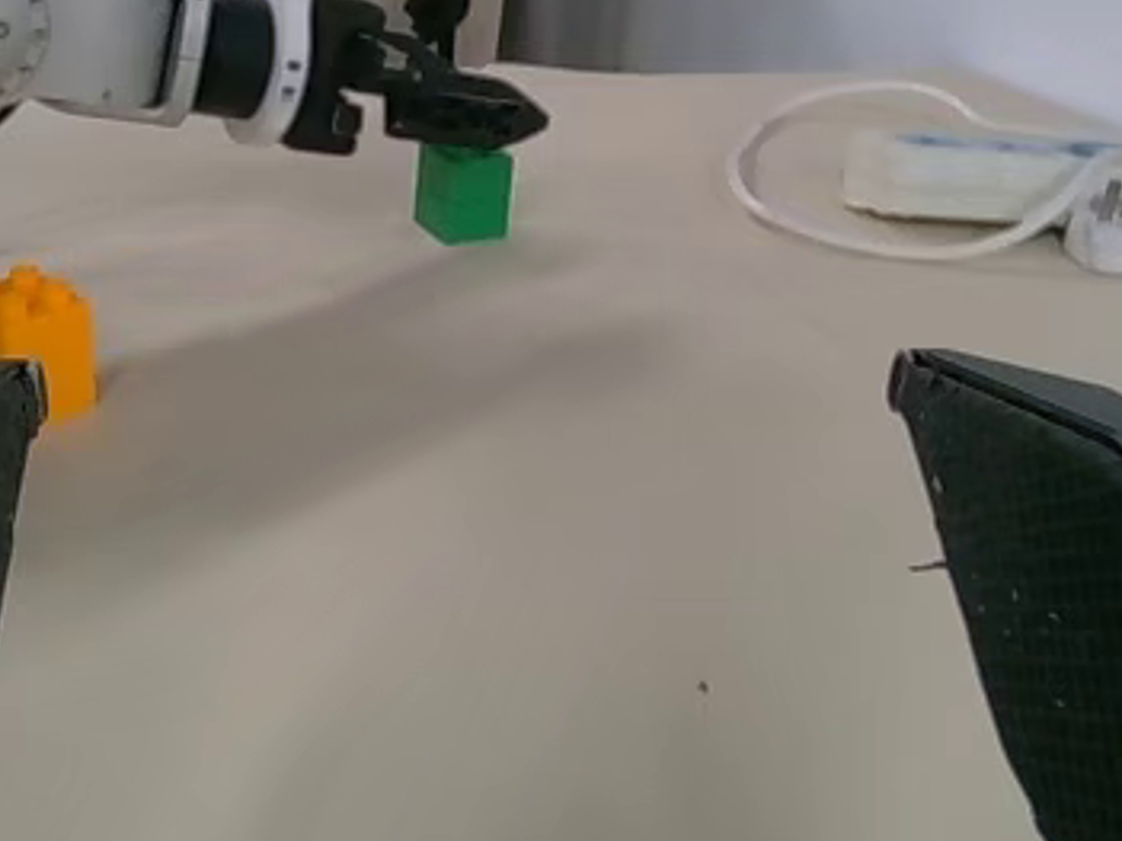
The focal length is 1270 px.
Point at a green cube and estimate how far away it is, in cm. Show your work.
Pixel: (468, 187)
Edge pixels: (417, 196), (509, 196)
Apparent span = 509 - 417 = 92 px
Physical span: about 4.0 cm
Depth = focal length * physical span / apparent span = 1270 * 4.0 / 92 = 55.2 cm
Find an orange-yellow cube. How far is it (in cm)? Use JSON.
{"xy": [33, 314], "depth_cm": 35.3}
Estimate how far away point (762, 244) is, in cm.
57.0
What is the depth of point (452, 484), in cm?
37.7
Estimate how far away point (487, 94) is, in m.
0.50
